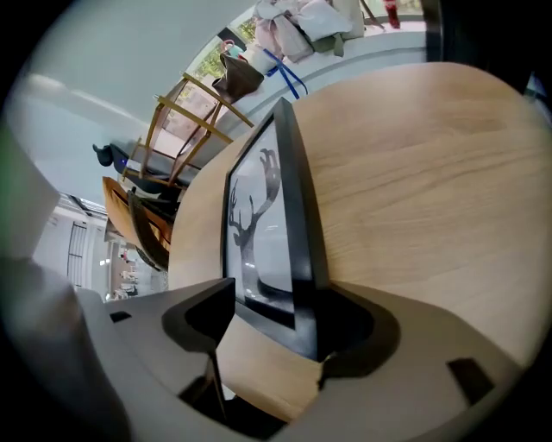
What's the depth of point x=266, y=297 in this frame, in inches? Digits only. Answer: 3.9
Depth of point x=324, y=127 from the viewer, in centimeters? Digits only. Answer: 14.6
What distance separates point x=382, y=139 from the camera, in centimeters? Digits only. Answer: 10.2
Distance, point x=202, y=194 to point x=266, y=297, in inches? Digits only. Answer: 11.8
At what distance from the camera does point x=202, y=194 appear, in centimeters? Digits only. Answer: 30.2
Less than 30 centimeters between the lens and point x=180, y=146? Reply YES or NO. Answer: NO
